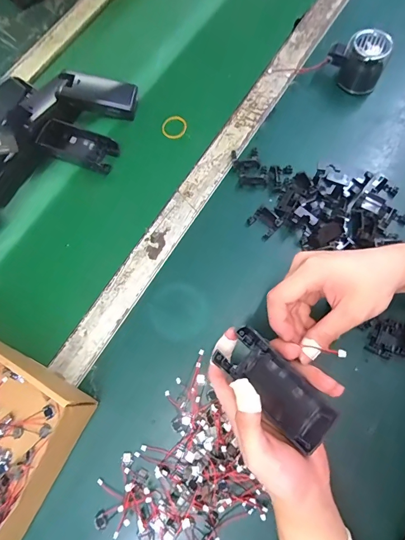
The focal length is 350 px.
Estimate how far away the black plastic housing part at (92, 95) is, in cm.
48.3
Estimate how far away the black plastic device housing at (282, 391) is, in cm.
29.8
